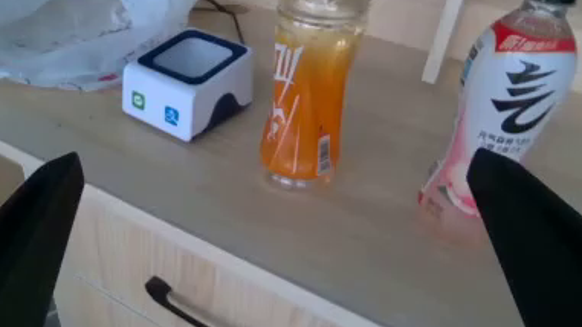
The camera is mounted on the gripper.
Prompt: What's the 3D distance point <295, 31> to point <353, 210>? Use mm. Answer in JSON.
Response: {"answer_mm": 172}

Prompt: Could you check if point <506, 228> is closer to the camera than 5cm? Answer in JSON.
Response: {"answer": false}

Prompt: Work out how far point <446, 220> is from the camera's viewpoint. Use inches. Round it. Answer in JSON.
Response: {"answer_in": 16}

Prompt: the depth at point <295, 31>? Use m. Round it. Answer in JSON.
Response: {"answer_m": 0.36}

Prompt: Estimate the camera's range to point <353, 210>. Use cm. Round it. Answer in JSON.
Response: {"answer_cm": 46}

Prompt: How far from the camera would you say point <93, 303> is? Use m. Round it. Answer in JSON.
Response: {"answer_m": 0.55}

